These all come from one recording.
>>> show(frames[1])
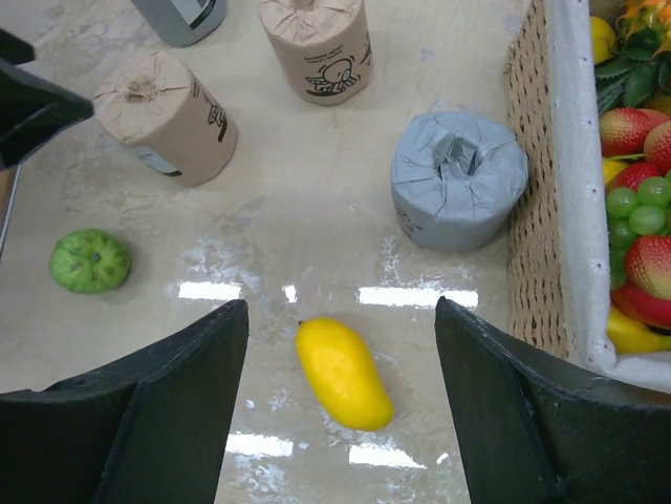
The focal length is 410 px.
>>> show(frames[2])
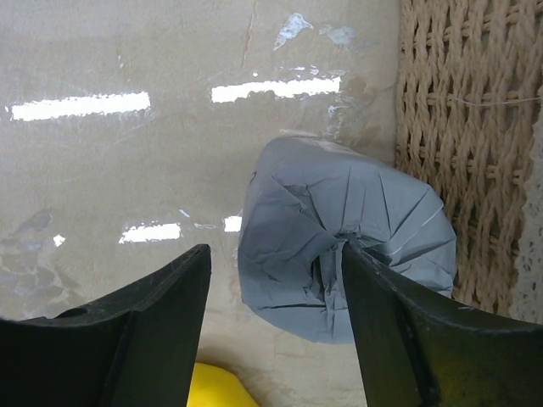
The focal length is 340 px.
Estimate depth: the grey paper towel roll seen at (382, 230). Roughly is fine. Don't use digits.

six inches

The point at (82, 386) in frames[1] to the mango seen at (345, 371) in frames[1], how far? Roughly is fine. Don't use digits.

twelve inches

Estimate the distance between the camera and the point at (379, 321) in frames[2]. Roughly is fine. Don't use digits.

four inches

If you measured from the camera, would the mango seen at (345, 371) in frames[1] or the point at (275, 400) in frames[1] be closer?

the mango seen at (345, 371) in frames[1]

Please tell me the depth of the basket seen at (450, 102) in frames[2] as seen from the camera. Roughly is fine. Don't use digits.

seven inches

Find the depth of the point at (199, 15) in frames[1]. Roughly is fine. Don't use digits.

twenty-one inches

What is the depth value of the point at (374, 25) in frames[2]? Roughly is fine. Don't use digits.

nine inches

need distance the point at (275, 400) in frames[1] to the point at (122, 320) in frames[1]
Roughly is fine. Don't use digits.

eight inches

